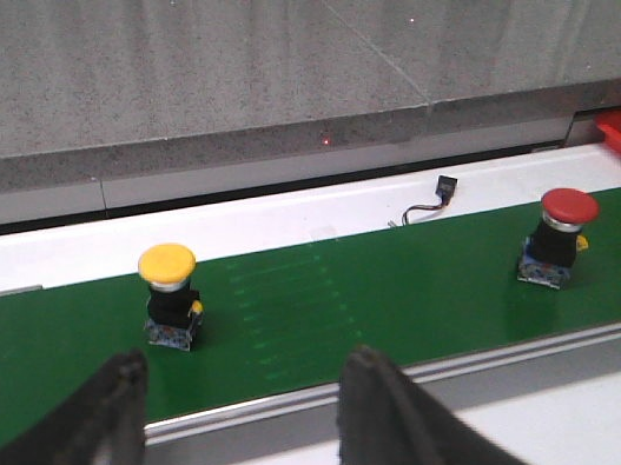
A curtain drawn across the picture starting from the left side would cover which first, the red-capped button at (567, 205) or the yellow button at (166, 264)?
A) the yellow button
B) the red-capped button
A

Sliding the yellow button at (166, 264) straight sideways out of the frame, which way is the longer trip, right or left?
A) right
B) left
A

